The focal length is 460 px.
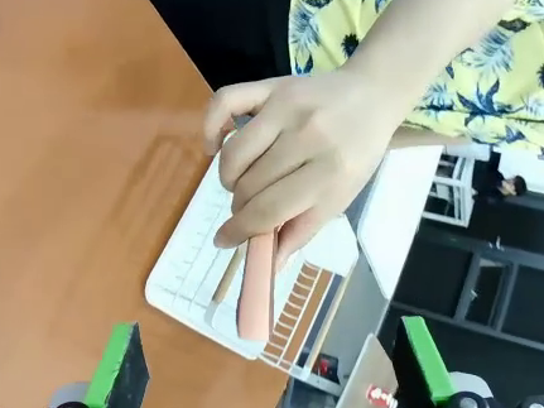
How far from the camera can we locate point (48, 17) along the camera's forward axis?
430mm

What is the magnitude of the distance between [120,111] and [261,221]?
1.073 ft

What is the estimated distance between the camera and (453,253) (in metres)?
5.360

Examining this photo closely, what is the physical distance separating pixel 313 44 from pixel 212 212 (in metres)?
0.334

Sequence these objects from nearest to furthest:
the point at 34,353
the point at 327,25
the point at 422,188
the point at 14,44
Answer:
the point at 14,44 < the point at 34,353 < the point at 327,25 < the point at 422,188

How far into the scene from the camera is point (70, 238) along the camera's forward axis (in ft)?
1.706

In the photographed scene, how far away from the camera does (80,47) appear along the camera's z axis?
47.5cm

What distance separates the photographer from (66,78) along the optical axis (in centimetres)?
47.0

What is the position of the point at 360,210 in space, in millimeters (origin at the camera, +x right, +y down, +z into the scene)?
(246, 17, 1260)

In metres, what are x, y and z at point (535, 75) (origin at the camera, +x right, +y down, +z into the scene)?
(0.406, -0.198, 0.606)

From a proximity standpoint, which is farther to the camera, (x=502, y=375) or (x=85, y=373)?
(x=502, y=375)

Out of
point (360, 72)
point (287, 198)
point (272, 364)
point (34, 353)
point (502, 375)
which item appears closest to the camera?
point (287, 198)

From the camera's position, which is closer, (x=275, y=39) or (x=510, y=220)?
(x=275, y=39)

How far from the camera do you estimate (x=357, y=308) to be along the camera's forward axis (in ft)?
12.312

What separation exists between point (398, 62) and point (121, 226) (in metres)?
0.414

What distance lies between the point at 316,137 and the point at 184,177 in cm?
40.5

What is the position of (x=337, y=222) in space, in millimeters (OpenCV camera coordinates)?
(122, 35, 844)

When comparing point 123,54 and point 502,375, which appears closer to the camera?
point 123,54

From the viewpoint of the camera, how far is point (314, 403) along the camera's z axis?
8.101 ft

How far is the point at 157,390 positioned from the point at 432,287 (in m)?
5.071

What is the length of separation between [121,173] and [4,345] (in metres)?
0.265

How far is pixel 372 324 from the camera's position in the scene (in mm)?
4252

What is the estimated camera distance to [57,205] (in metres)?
0.497
